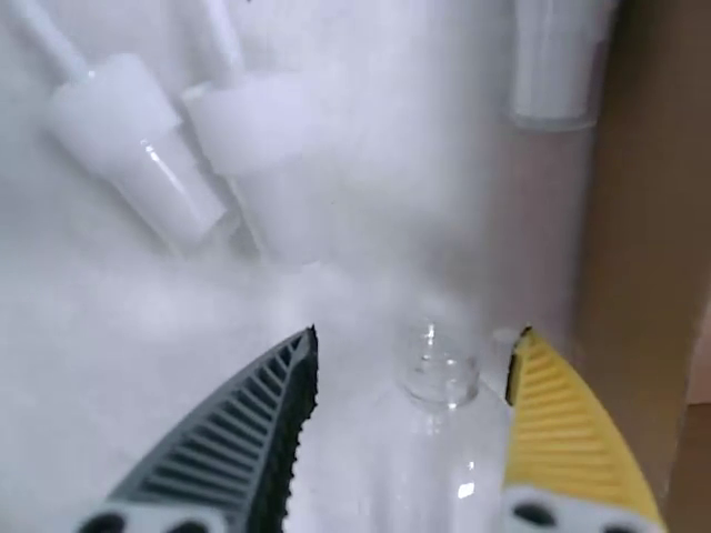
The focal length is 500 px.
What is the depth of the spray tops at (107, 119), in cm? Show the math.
Physical size ≈ 2.4 cm
Edges: (71, 154), (153, 77)
Size in pixels = √((153 - 71)² + (154 - 77)²) = 112 px
Depth = focal length · physical size / size in pixels = 500 · 2.4 / 112 = 10.7 cm
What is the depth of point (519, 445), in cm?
9.1
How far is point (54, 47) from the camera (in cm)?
11.0
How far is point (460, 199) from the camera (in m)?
0.13
